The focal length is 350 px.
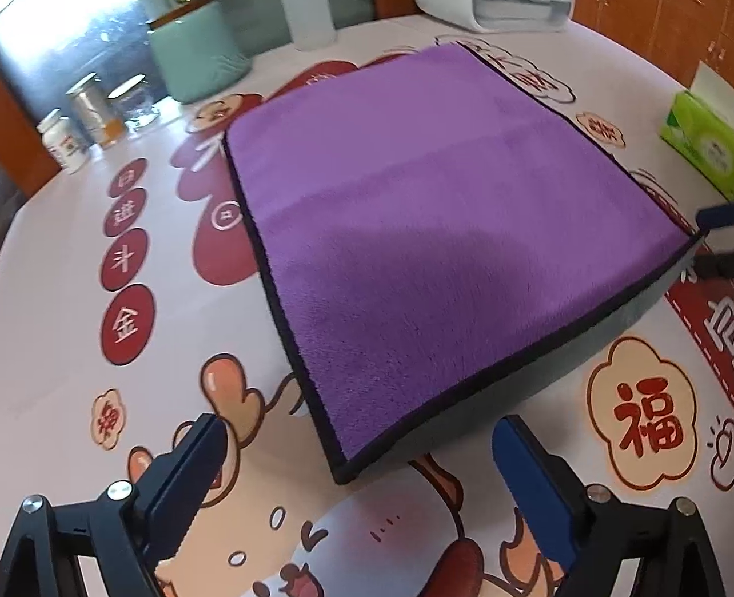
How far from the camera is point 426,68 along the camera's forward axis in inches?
12.23

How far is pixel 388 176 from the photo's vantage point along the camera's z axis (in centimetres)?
22.9

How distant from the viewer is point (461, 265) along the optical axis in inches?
7.44

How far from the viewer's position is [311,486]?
144 mm

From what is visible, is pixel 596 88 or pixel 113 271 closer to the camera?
pixel 113 271

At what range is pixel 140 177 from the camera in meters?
0.29

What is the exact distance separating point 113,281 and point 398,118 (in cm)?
26.5

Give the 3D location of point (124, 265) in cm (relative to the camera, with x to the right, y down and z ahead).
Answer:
(-19.3, -3.0, 23.2)

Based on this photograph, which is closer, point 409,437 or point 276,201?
point 409,437

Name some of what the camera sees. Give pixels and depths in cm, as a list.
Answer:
- printed worktop (72,370): 19.0 cm

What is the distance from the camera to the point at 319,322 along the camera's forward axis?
18.1 centimetres

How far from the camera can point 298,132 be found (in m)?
0.27

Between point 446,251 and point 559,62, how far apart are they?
1.281 ft

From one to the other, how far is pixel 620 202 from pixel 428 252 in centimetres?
16.0

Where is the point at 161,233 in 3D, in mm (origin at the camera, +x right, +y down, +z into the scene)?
(-161, -54, 242)

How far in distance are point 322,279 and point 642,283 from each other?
0.17 m

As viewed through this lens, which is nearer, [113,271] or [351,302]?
[351,302]

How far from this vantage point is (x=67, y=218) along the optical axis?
29.3cm
